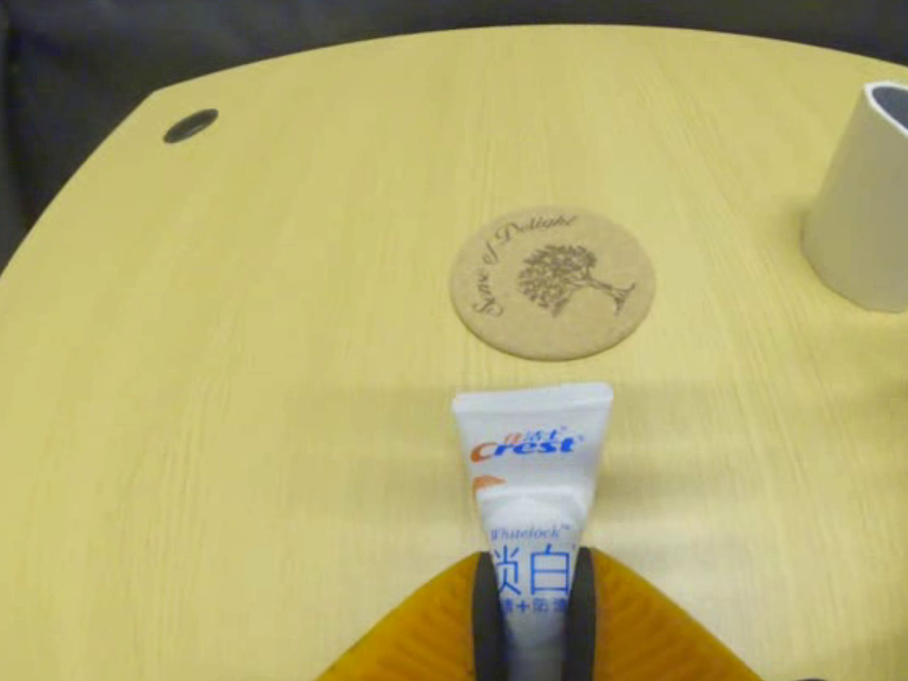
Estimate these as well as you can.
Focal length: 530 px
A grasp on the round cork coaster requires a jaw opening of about 97 millimeters.
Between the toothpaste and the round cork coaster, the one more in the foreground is the toothpaste.
